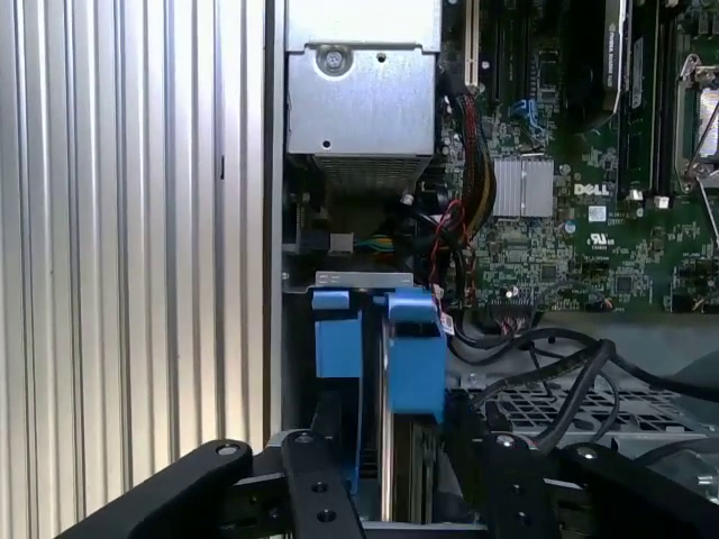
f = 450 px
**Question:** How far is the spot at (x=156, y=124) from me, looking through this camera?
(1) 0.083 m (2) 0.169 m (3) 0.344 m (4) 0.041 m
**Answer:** 3

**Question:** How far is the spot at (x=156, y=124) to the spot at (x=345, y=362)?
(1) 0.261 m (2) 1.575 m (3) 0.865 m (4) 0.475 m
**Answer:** 1

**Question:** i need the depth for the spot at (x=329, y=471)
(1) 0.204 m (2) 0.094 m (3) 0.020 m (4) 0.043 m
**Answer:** 2

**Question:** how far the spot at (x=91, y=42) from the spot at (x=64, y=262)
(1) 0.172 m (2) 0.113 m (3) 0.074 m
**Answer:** 1

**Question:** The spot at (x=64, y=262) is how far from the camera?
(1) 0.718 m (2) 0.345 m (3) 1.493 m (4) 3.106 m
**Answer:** 2

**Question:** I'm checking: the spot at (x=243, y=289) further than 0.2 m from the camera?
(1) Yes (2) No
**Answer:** 1

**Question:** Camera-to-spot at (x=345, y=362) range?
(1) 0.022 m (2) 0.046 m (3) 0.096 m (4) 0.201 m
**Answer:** 4

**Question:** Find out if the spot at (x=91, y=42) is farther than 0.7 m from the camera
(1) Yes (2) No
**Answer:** 2

